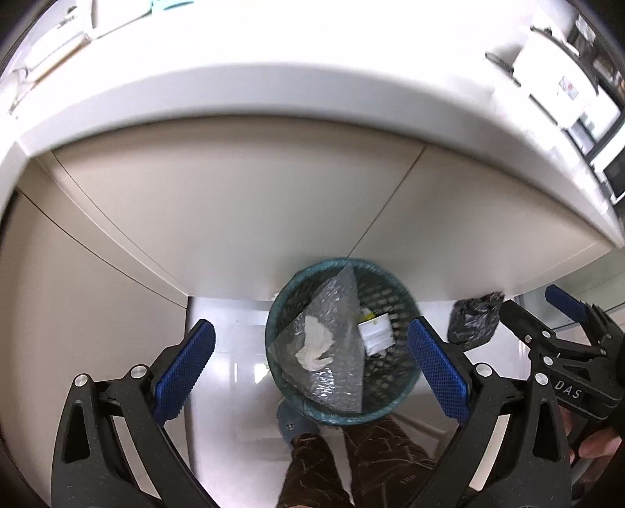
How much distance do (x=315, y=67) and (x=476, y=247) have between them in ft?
1.366

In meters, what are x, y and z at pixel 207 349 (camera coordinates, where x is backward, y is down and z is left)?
(-0.098, 0.043, 0.047)

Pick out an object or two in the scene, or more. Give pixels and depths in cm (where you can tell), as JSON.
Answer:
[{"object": "round teal plastic mesh wastebasket", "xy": [344, 344]}, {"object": "crumpled white tissue", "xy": [315, 344], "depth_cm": 34.8}]

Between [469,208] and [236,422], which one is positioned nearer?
[469,208]

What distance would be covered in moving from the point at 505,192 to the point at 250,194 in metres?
0.302

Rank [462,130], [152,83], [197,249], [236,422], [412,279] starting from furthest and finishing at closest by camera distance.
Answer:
[236,422] > [412,279] > [197,249] > [462,130] > [152,83]

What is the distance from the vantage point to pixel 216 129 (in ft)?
0.513

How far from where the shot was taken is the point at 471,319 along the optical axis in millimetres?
826

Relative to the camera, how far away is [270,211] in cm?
28.0

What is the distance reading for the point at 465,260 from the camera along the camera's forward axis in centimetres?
43.2

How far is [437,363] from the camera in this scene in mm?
77

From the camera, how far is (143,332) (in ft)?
1.452

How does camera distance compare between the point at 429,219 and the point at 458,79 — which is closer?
the point at 458,79

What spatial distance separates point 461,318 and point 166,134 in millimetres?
1100

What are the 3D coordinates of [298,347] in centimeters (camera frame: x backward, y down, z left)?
(-34.5, 13.7, 1.7)

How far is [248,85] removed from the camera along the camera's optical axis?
4.40 inches

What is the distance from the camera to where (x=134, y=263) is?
16.10 inches

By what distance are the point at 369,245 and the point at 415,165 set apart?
183 mm
